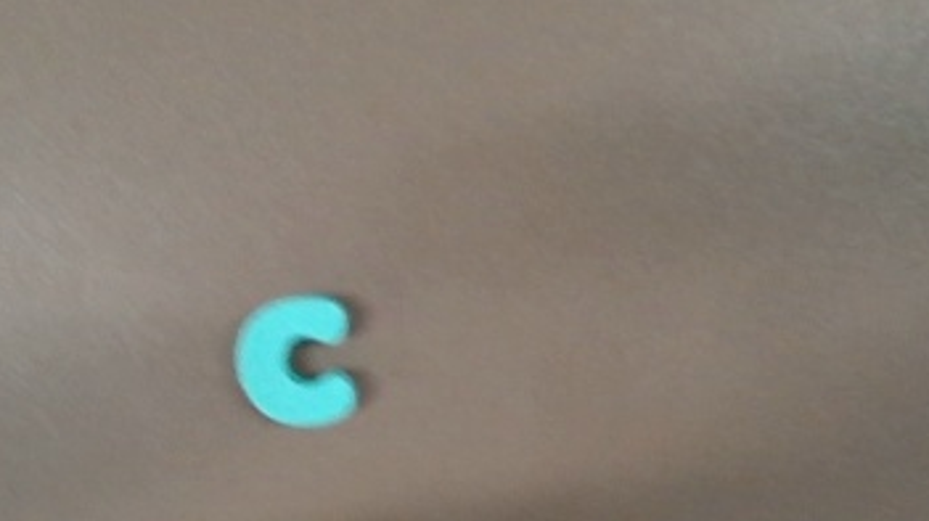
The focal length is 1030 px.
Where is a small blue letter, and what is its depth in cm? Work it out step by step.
Pixel: (300, 400)
Endpoints: (297, 297), (297, 427)
Size in the image = 427 - 297 = 130 px
True size ~ 2.5 cm
Depth = focal length * true size / size in the image = 1030 * 2.5 / 130 = 19.8 cm
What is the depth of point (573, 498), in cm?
20.5
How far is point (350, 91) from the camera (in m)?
0.20
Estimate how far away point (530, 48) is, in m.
0.19
